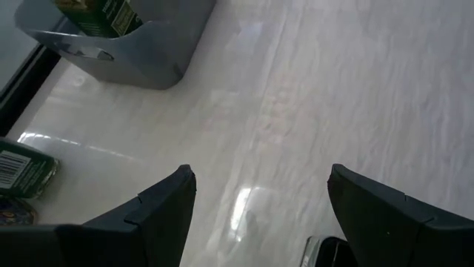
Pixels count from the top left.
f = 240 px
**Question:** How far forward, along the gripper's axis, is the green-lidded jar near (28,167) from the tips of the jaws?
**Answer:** ~3.6 inches

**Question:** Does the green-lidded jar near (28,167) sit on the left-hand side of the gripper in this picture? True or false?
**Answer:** true

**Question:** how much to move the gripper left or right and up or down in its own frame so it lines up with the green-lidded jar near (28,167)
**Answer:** left: 7.8 inches and down: 1.7 inches

